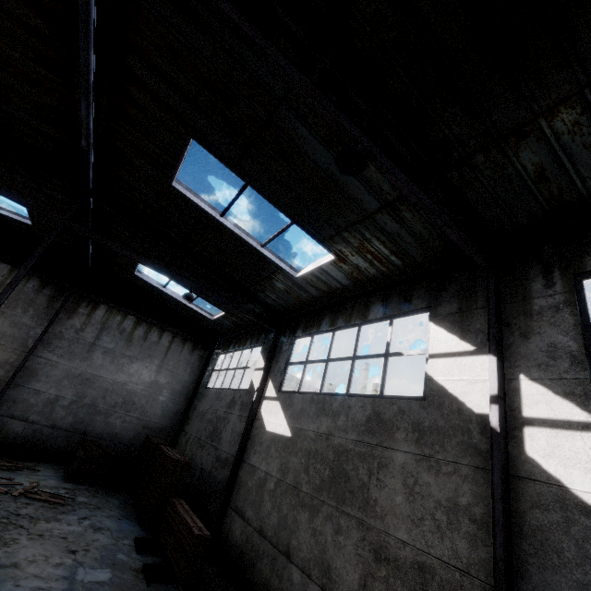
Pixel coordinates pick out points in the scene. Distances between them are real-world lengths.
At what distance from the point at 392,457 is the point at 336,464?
156 centimetres

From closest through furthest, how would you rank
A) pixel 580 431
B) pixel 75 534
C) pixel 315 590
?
1. pixel 580 431
2. pixel 315 590
3. pixel 75 534

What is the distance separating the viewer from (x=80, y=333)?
14953 mm

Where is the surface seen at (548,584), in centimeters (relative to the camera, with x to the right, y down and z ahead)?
(294, 336, 344)

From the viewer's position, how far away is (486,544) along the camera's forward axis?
4.04 meters

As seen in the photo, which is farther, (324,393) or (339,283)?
(339,283)

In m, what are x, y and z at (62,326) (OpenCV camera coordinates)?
(-11.53, 1.53, 14.61)

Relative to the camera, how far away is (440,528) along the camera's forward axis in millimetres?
4547

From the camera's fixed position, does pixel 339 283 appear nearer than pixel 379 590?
No

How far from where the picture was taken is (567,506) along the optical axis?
360 centimetres

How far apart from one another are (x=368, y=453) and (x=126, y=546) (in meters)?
6.93

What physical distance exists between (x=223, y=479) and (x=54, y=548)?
4.79m

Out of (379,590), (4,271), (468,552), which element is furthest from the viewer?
(4,271)

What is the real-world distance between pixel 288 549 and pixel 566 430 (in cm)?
612

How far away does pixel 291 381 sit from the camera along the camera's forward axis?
41.2 m

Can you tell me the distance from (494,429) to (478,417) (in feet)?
1.55

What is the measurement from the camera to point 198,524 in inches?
291

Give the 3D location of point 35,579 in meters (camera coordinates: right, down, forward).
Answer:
(-4.84, 5.29, 5.50)

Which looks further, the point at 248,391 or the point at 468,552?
the point at 248,391

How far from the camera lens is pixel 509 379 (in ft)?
15.5

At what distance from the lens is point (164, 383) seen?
16547 mm

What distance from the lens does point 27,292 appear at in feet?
46.5

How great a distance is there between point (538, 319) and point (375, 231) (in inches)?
135
